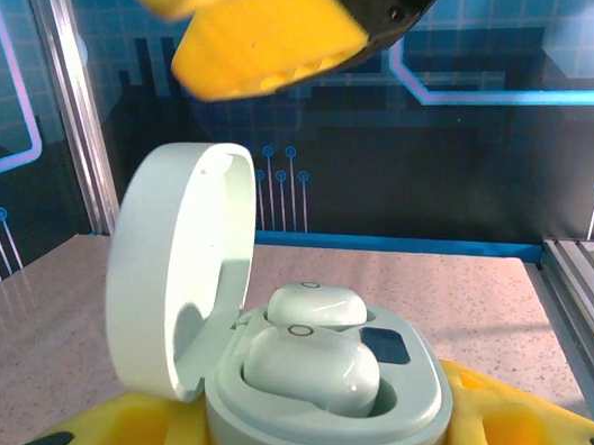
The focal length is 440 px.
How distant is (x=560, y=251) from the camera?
0.60 m

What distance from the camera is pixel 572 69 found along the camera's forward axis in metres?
0.54

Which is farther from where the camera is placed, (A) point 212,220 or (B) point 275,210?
(B) point 275,210

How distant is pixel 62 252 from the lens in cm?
69.7

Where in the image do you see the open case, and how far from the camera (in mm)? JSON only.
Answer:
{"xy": [333, 421], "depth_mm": 55}

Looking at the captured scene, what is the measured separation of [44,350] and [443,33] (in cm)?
60.5

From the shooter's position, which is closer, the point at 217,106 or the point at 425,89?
the point at 425,89

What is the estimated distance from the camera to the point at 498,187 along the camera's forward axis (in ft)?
2.04

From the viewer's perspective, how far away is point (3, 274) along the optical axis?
627 mm

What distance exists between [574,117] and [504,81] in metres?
0.10

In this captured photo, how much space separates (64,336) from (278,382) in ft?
1.68

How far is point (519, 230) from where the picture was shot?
636mm

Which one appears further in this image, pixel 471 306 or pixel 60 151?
pixel 60 151

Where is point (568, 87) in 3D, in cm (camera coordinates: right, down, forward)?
(35.3, -17.6, 54.8)

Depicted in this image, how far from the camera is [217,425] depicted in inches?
2.38

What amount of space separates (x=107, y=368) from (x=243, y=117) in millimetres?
401

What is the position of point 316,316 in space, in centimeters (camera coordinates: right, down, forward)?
(0.4, 1.7, 7.9)

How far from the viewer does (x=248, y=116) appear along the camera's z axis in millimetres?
674
